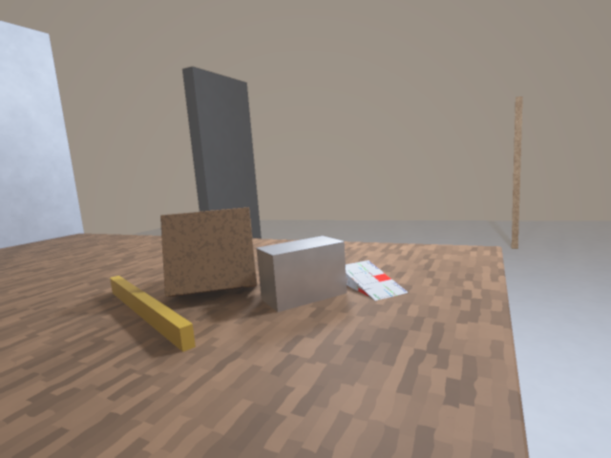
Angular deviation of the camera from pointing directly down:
80°
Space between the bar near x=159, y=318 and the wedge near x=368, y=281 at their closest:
7.4 inches
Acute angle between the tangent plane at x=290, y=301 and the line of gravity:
0°
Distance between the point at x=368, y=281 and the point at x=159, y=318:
9.0 inches
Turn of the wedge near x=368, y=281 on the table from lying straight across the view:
67°
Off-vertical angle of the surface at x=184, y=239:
20°
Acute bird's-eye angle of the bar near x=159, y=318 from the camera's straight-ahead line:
41°
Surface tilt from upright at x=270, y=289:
0°
